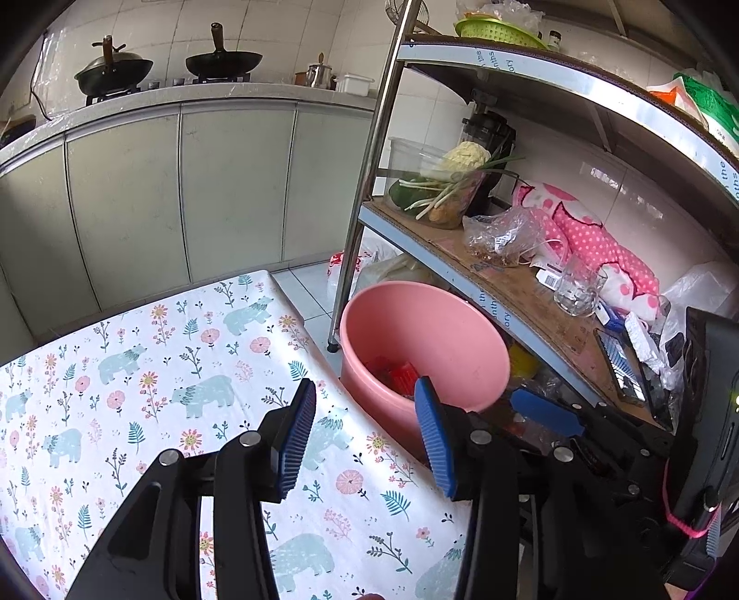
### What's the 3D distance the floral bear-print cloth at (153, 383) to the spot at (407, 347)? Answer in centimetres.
40.0 centimetres

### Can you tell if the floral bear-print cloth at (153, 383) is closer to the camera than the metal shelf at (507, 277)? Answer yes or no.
yes

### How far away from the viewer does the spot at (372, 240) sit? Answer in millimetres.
1177 millimetres

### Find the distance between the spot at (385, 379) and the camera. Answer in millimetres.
505 millimetres

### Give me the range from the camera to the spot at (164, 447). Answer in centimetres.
18.0 centimetres

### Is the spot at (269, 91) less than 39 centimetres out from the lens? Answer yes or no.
no

